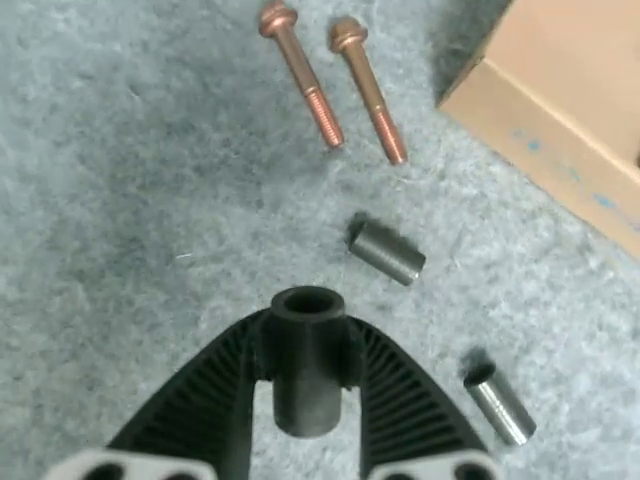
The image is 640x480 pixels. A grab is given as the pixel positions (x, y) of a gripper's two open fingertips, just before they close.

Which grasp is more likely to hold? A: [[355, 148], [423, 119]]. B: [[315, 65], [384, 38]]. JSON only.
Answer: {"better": "B", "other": "slips"}

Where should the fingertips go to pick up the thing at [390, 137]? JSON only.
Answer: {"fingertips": [[322, 64], [378, 41]]}

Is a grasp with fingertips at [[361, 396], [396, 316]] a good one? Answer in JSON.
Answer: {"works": false, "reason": "misses"}

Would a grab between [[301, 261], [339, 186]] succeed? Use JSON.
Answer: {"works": false, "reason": "misses"}

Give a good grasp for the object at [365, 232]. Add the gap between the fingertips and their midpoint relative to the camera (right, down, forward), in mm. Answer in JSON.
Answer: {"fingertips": [[364, 290], [403, 219]], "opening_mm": 40, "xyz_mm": [26, 7, 221]}

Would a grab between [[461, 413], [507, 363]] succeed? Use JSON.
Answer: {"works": true}

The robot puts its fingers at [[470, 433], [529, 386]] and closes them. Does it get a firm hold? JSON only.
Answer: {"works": true}

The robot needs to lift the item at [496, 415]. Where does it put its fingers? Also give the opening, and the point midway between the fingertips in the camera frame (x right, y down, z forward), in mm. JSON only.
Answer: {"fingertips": [[465, 429], [526, 378]], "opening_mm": 40, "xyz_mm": [79, 79, 218]}

